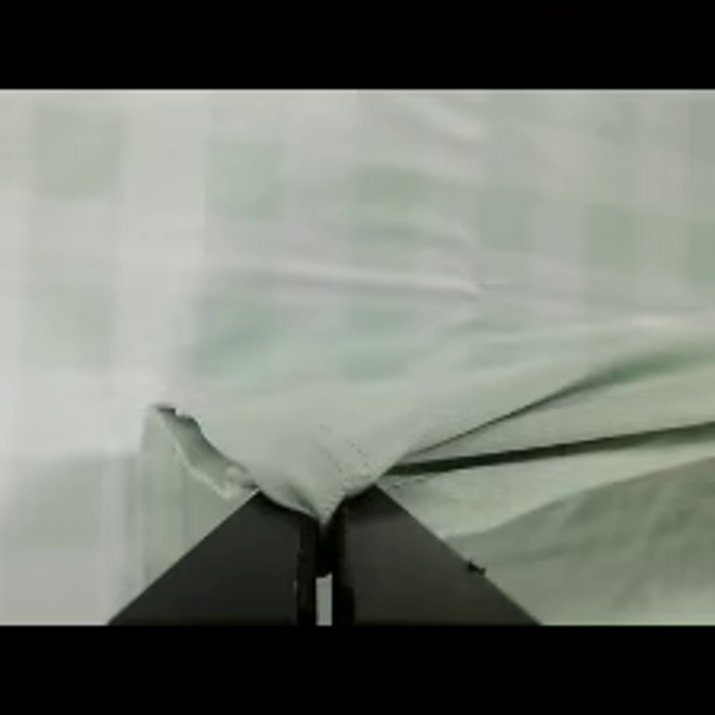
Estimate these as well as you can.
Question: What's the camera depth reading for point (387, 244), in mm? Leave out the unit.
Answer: 412

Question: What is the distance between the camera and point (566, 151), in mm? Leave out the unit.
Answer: 461

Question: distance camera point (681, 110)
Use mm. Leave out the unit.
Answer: 498

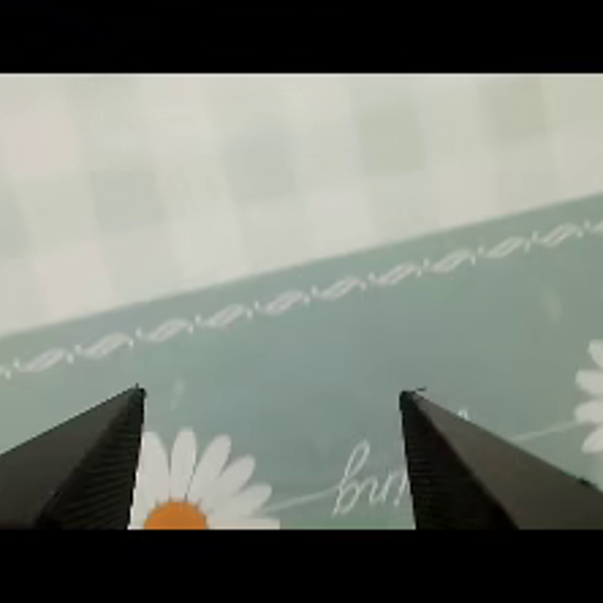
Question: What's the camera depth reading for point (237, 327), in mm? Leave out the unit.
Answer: 380

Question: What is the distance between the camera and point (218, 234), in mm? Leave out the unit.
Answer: 376

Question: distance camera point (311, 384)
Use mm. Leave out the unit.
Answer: 388

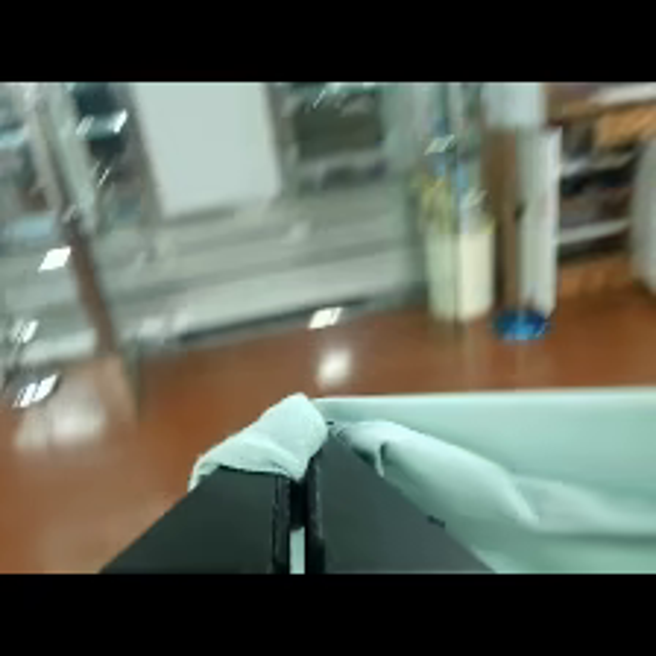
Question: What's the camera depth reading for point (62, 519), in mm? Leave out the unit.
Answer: 1106

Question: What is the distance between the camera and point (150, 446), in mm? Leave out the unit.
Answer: 1248

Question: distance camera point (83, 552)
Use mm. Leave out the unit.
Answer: 1037

